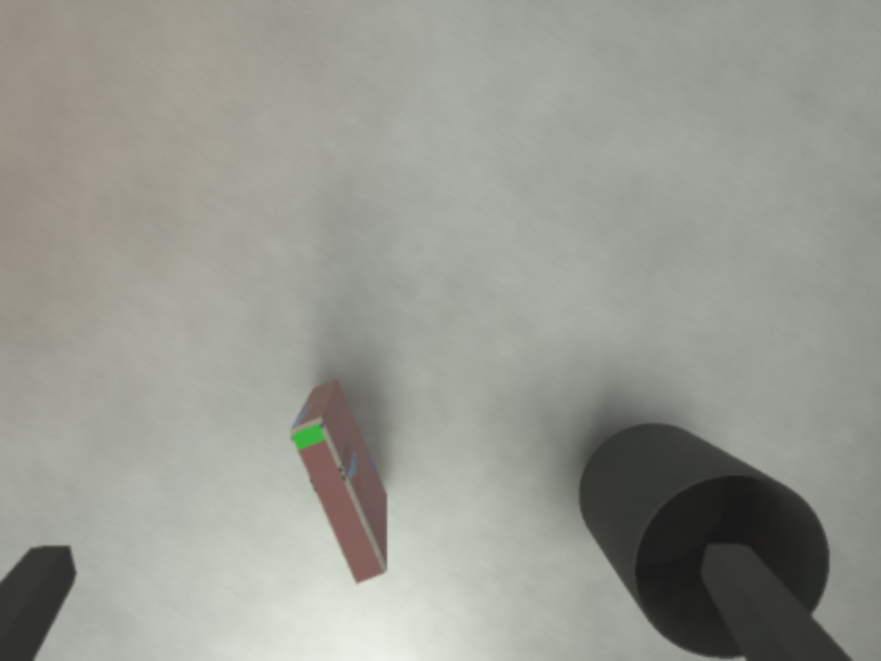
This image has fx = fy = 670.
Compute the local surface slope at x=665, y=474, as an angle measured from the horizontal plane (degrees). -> 89 deg
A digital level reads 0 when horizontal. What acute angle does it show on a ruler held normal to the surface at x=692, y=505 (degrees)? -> 90 deg
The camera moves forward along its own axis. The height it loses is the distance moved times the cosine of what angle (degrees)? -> 8 deg
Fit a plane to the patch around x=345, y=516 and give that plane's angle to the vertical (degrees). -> 90 deg
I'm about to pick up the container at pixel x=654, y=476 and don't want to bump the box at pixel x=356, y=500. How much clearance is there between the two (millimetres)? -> 92 mm
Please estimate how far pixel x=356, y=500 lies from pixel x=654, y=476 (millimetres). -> 119 mm
